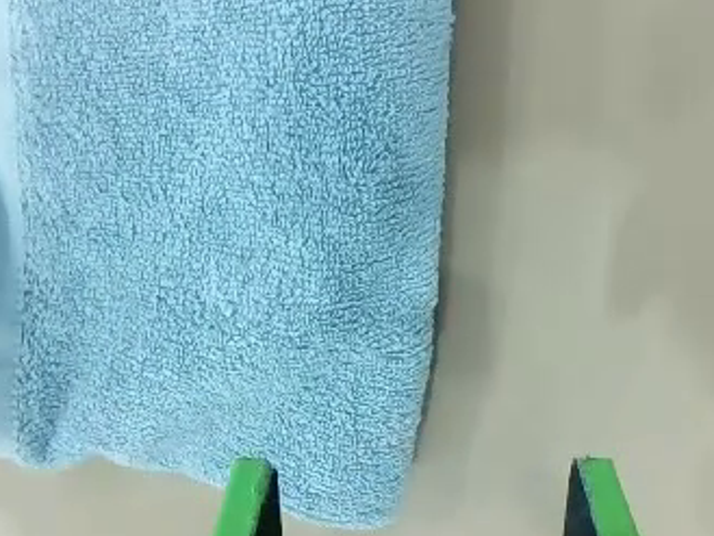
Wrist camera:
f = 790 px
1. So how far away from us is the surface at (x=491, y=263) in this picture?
0.200 m
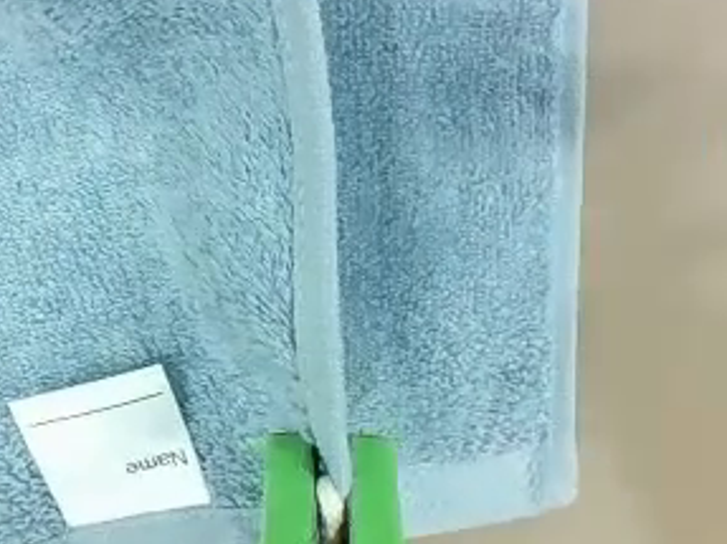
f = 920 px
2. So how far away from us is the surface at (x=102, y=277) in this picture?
0.174 m
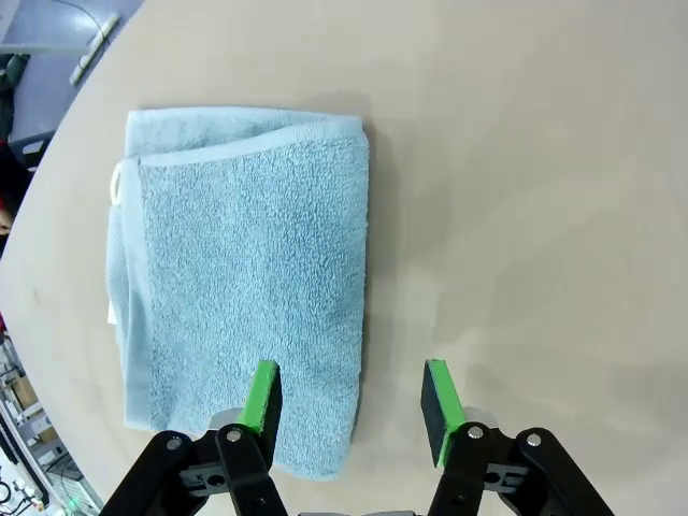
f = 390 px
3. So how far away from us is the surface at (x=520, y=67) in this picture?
0.127 m
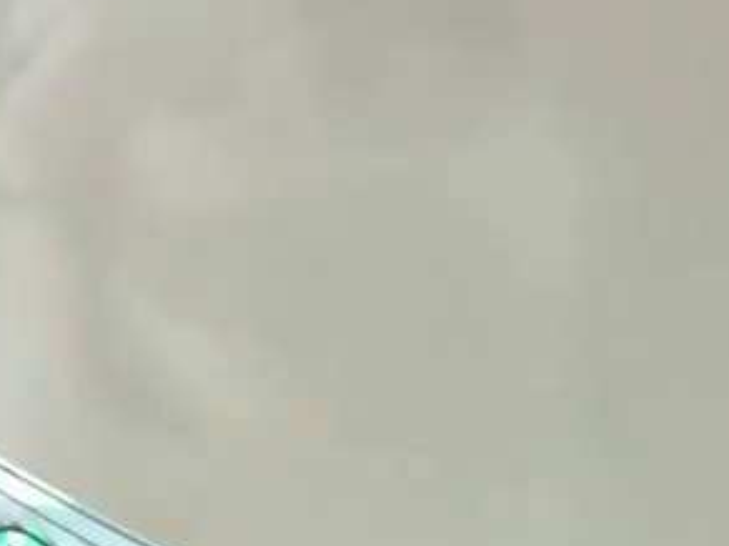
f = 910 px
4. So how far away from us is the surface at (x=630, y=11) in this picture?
0.583 m
